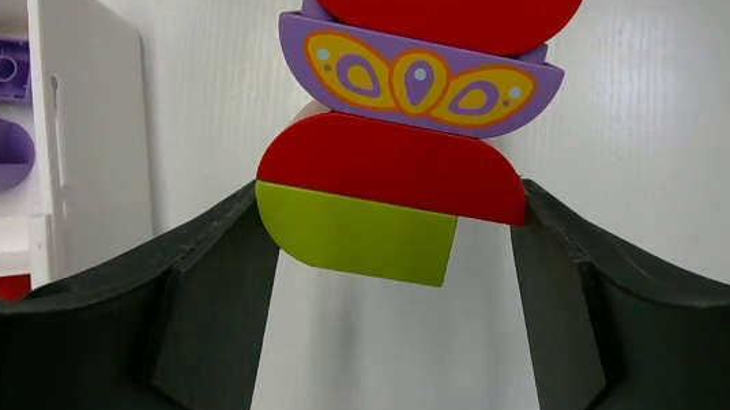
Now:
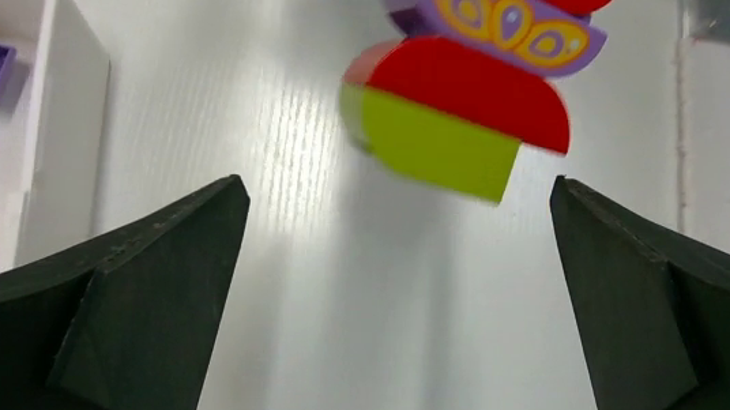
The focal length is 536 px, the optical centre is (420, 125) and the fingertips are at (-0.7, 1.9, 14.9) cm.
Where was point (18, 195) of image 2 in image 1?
[39, 220]
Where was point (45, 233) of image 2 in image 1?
[89, 244]
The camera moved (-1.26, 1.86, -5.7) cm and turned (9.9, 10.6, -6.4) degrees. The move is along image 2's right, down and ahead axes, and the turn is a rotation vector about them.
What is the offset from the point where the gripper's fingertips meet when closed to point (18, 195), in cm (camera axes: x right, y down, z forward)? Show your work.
Match in image 1: (39, 220)
Lens distortion: small
Corrected for the turn = (39, 220) rotated by (-9.9, -10.6, 6.4) degrees = (-175, 286)
Disparity in x = -175 - 18 = -193 px
Pixels from centre = -175 - 420 = -595 px
Depth = (focal length × move right - pixels from centre × move ahead) / disparity = (536 × (-1.26) - (-595) × (-5.7)) / (-193) = (-675.36 - 3391.5) / (-193) = -4066.86 / (-193) = 21.1 cm
Right of the camera ≈ -16.1 cm
Down from the camera ≈ 2.8 cm
Offset = (right, down, depth) - fingertips = (-16.1, 2.8, 21.1) - (-0.7, 1.9, 14.9) = (-15.4, 0.9, 6.2) cm
Is that point where the fingertips would close? no
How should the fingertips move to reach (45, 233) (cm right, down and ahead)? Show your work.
Match in image 1: (89, 244)
Lens distortion: small
Corrected for the turn = (89, 244) rotated by (-9.9, -10.6, 6.4) degrees = (-113, 321)
Disparity in x = -113 - 45 = -158 px
Pixels from centre = -113 - 420 = -533 px
Depth = (focal length × move right - pixels from centre × move ahead) / disparity = (536 × (-1.26) - (-533) × (-5.7)) / (-158) = (-675.36 - 3038.1) / (-158) = -3713.46 / (-158) = 23.5 cm
Right of the camera ≈ -16.7 cm
Down from the camera ≈ 4.8 cm
Offset = (right, down, depth) - fingertips = (-16.7, 4.8, 23.5) - (-0.7, 1.9, 14.9) = (-16.0, 2.9, 8.6) cm
Is that point where the fingertips would close? no
